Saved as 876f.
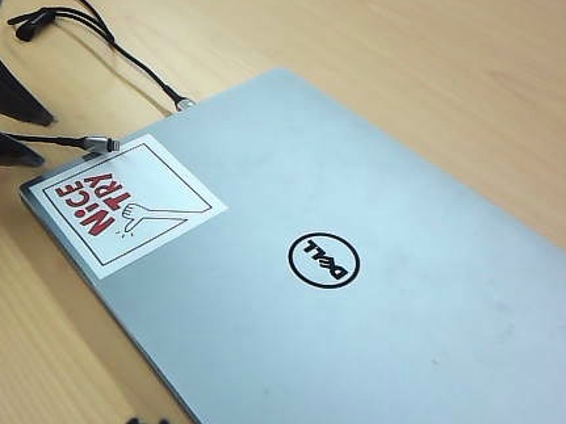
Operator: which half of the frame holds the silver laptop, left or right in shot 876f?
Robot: Right
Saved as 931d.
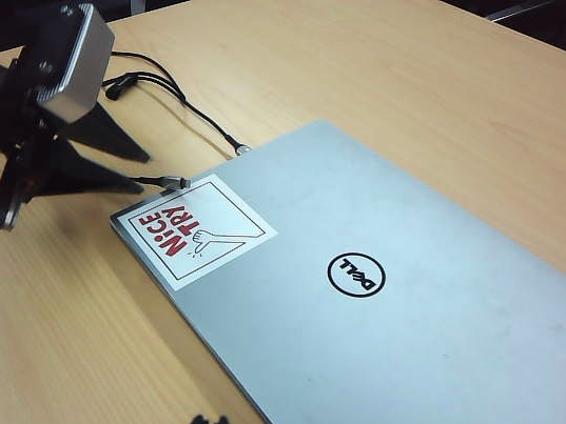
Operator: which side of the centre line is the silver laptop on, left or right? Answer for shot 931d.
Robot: Right
